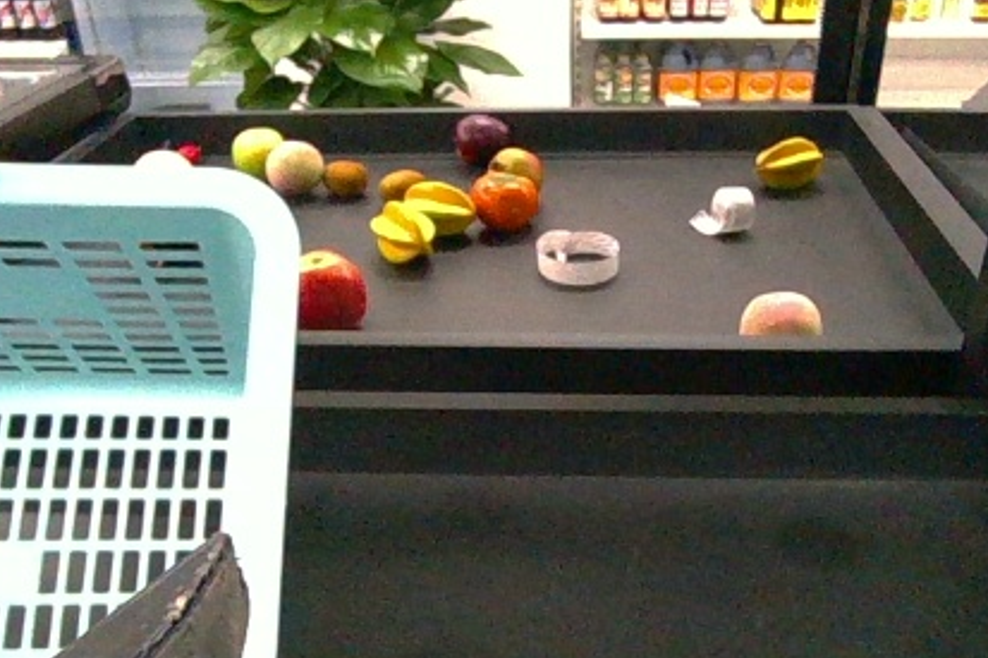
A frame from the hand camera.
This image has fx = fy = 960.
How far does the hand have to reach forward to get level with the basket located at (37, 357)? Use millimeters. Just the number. 325
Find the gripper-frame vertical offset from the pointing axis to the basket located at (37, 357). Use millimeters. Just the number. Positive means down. 170
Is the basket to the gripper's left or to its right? left
